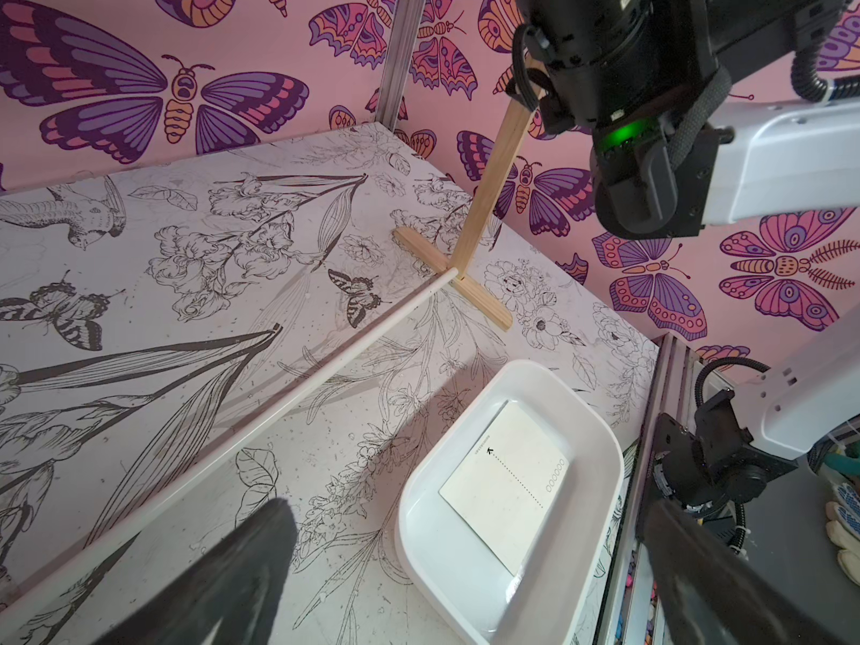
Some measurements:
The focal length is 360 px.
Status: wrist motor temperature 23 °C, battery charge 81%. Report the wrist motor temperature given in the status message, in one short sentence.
The wrist motor temperature is 23 °C.
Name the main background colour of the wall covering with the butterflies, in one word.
Pink
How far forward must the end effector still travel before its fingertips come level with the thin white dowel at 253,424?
Roughly 17.7cm.
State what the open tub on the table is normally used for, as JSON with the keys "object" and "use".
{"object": "tub", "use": "holding or storing things"}
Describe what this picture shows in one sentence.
A white tub with a cream card inside sits on a table covered in line drawings of flowers and butterflies, beside a long pale rod and a wooden stand, with robot arms on the right and butterfly-patterned walls behind.
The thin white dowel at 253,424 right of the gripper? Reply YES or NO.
NO.
